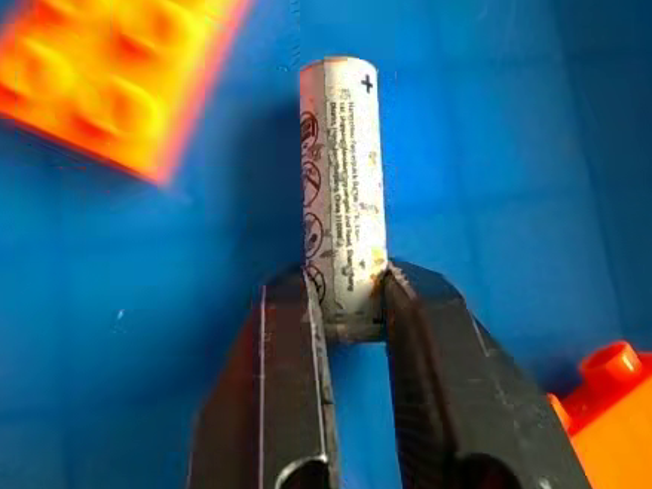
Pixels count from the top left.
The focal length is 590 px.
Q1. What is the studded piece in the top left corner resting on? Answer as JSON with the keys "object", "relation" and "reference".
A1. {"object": "studded orange and yellow piece", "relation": "on", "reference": "blue surface"}

Q2. What's the z-distance of the silver-grey battery at pixel column 342, row 216 from the camera? Answer in meters. Roughly is fine. Leave out the unit.
A2. 0.09

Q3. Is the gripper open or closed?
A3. The gripper is partly closed, with its jaws on either side of an object.

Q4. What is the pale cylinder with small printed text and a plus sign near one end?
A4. It is a battery.

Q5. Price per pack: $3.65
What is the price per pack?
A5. $3.65 per pack

